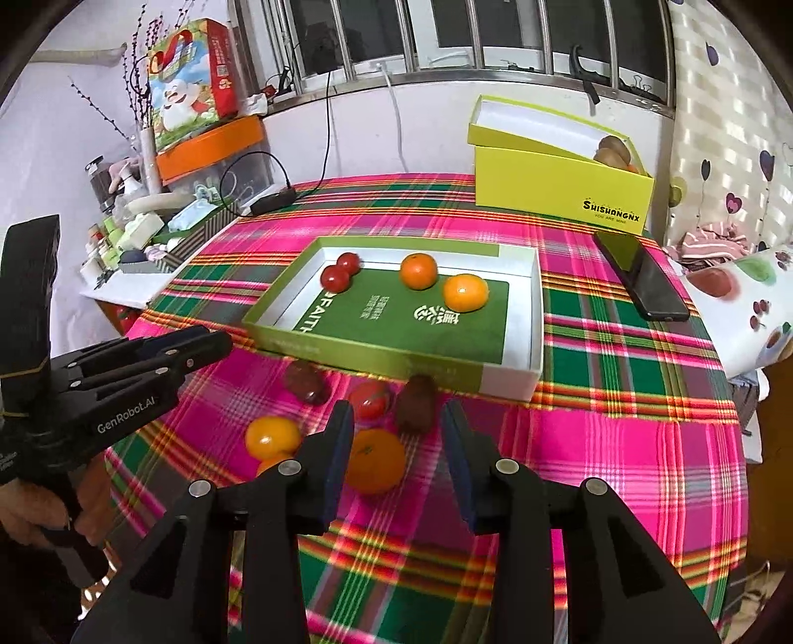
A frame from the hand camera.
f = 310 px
Determine whether the round orange @ (417, 269) is narrower than 3 inches. Reply YES or NO.

YES

Which is closer to the camera if you compare the yellow shoebox and the round orange @ (417, 269)?

The round orange

